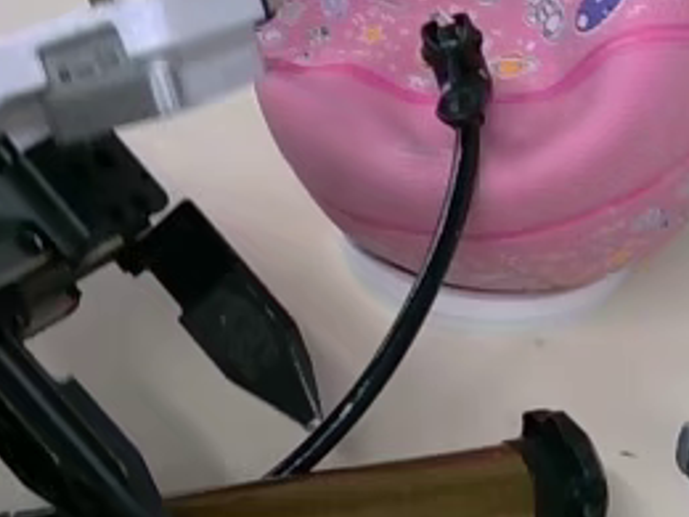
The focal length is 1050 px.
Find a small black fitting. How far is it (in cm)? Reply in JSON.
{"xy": [563, 465], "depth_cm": 29.1}
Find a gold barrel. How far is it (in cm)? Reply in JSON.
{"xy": [393, 513], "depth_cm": 28.5}
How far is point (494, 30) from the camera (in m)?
0.351
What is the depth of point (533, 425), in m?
0.302
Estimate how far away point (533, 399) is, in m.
0.348
